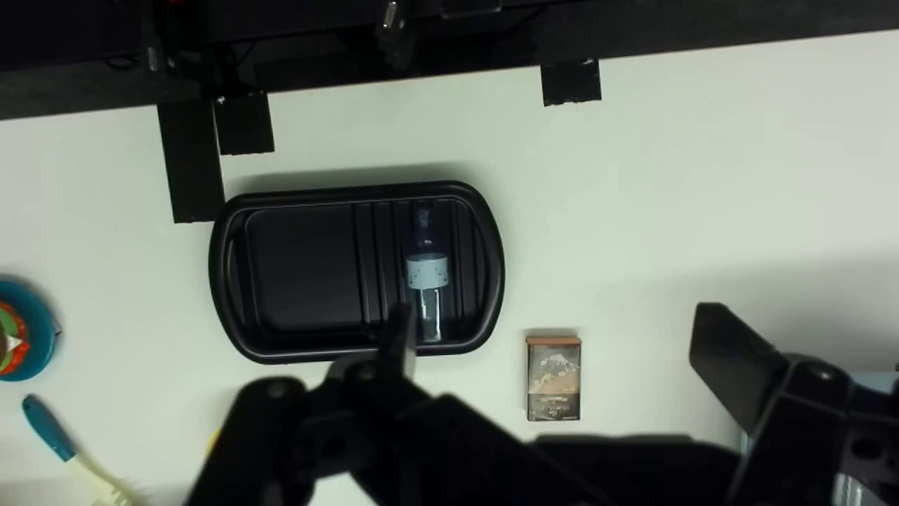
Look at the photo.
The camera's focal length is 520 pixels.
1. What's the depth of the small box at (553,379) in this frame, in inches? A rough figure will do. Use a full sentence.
In camera coordinates, the small box at (553,379) has a depth of 19 in.
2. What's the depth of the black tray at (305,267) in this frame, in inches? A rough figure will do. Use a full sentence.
In camera coordinates, the black tray at (305,267) has a depth of 19 in.
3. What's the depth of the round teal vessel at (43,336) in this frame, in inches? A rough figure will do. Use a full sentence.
In camera coordinates, the round teal vessel at (43,336) has a depth of 19 in.
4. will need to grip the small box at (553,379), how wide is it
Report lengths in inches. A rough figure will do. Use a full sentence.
The true width of the small box at (553,379) is 2 in.
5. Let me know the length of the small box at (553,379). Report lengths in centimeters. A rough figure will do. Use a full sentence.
End to end, the small box at (553,379) spans about 8 cm.
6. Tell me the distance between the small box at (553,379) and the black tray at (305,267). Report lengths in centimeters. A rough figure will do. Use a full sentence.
Measured in 3D, the distance from the small box at (553,379) to the black tray at (305,267) is 25 cm.
